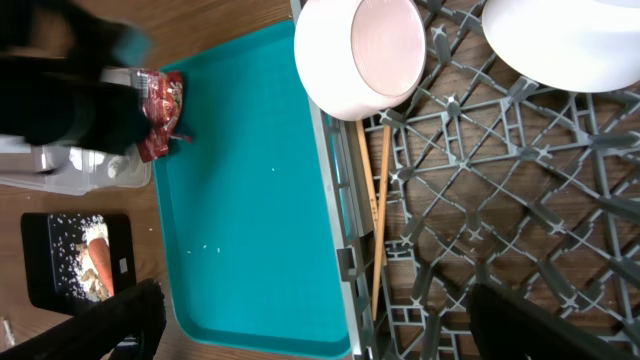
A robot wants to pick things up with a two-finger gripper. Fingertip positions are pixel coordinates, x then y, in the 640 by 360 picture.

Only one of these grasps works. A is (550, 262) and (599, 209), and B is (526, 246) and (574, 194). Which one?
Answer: B

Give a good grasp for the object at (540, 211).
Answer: [[506, 229], [591, 209]]

